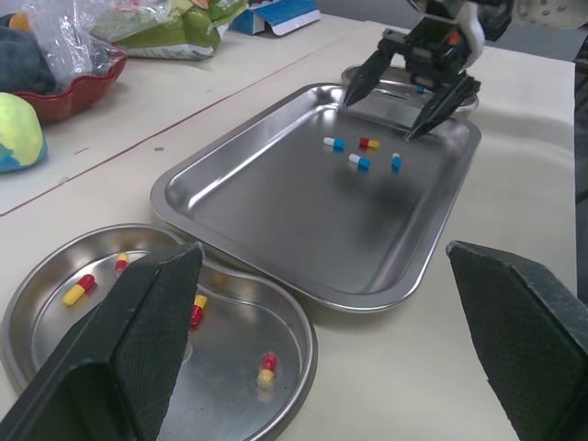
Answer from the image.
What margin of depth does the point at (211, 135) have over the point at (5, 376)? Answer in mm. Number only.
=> 196
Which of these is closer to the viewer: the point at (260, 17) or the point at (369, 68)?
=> point at (369, 68)
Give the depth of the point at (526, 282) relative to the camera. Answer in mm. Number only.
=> 70
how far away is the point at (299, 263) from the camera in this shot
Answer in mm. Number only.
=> 256
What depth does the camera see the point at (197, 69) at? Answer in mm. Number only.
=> 523
